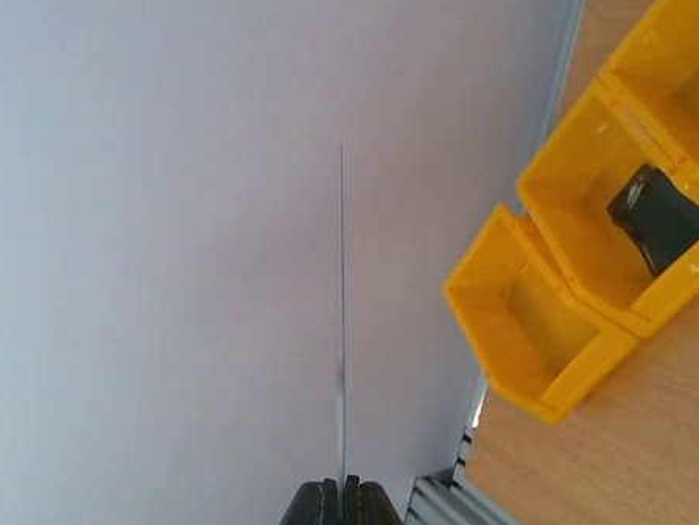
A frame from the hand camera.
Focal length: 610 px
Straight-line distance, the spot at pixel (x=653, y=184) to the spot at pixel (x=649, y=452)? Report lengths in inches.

9.0

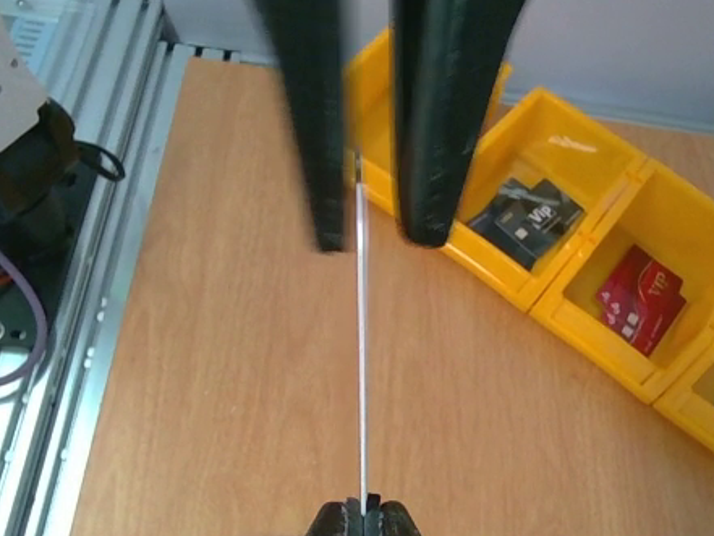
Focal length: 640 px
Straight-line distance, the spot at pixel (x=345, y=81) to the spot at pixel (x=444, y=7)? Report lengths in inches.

0.6

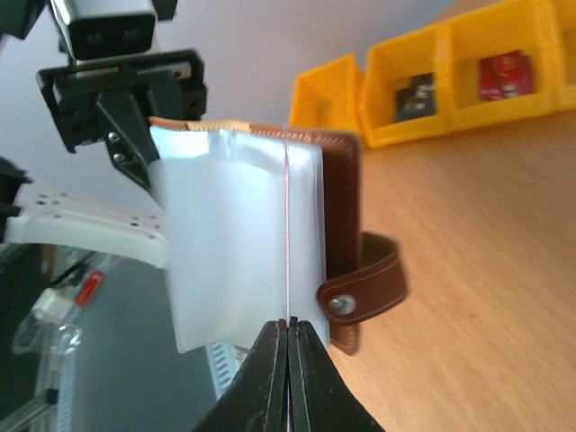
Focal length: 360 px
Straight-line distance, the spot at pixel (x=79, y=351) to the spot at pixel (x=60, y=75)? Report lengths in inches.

28.3

